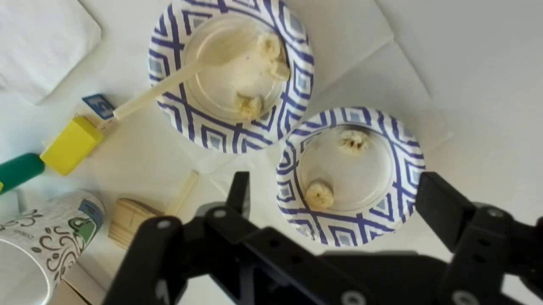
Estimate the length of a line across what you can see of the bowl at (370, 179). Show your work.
Actual span ≈ 13.7 cm
Edges: (330, 245), (366, 107)
Span in the image = √((366 − 330)² + (245 − 107)²) = 143 px
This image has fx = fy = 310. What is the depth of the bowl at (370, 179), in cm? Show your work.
Distance from the camera = focal length × actual span ÷ span in the image = 310 × 13.7 ÷ 143 = 29.7 cm
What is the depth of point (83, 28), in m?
0.306
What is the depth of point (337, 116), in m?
0.265
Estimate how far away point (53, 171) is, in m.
0.373
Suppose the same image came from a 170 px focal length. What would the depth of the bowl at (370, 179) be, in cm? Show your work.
Distance from the camera = focal length × actual span ÷ span in the image = 170 × 13.7 ÷ 143 = 16.3 cm
